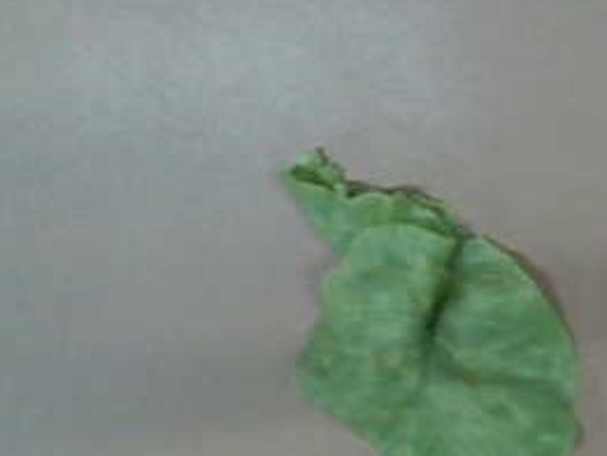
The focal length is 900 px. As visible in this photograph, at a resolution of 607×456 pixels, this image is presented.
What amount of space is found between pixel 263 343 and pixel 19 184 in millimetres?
117

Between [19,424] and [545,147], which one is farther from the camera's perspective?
[19,424]

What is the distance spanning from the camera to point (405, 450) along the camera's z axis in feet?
1.13

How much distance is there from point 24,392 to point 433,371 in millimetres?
184

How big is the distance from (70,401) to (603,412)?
0.22 metres

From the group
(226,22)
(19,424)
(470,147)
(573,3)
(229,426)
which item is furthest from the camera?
(19,424)

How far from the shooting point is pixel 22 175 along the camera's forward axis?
0.38m

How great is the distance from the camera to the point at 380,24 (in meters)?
0.32

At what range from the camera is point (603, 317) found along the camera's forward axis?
31.7cm

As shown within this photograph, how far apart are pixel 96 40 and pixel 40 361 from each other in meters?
0.14

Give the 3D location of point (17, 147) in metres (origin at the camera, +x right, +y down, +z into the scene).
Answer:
(-0.111, -0.031, 0.382)

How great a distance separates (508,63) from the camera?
1.021 feet

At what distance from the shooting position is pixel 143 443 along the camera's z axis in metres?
0.39

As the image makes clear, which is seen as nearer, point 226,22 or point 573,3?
point 573,3

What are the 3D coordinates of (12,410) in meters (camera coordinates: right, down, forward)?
(-0.123, 0.080, 0.410)

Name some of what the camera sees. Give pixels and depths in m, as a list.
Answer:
- lettuce (438, 352): 0.329 m

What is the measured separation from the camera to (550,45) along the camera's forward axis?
30.5 centimetres

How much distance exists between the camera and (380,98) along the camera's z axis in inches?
12.95
